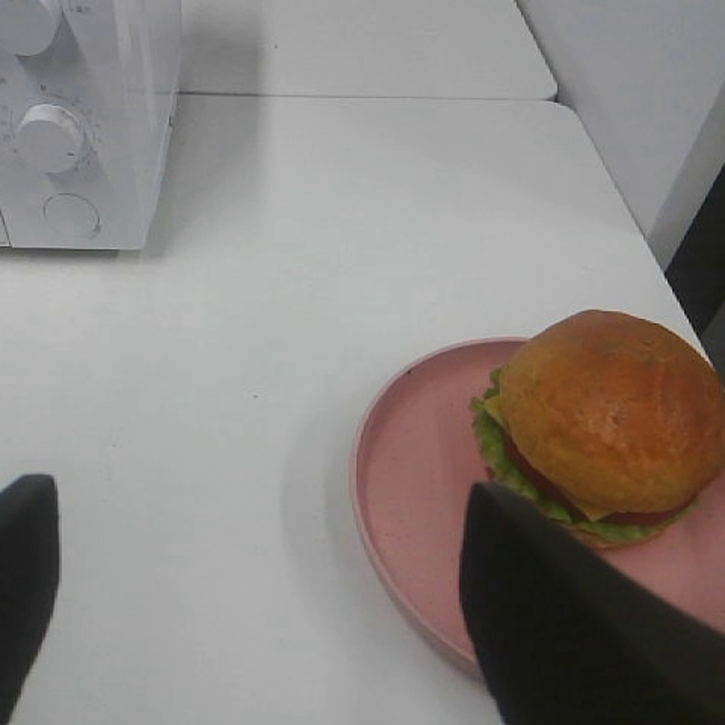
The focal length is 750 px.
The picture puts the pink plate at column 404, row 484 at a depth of 39.0 cm.
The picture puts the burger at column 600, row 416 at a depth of 32.1 cm.
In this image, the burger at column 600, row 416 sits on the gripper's right.
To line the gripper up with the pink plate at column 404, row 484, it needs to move 7.5 cm right.
